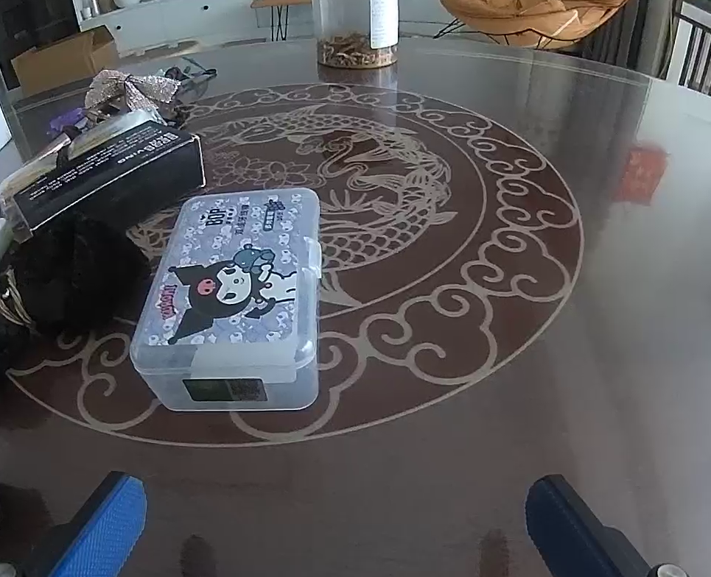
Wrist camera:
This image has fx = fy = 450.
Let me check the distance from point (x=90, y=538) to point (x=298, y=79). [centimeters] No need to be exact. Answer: 40cm.
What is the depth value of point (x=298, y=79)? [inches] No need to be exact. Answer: 15in.
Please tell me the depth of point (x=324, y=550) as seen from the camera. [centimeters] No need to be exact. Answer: 12cm.
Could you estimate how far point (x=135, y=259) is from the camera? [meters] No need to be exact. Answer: 0.19m.
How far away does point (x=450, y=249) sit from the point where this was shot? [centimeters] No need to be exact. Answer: 21cm.
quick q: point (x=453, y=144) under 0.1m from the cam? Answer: Nope.
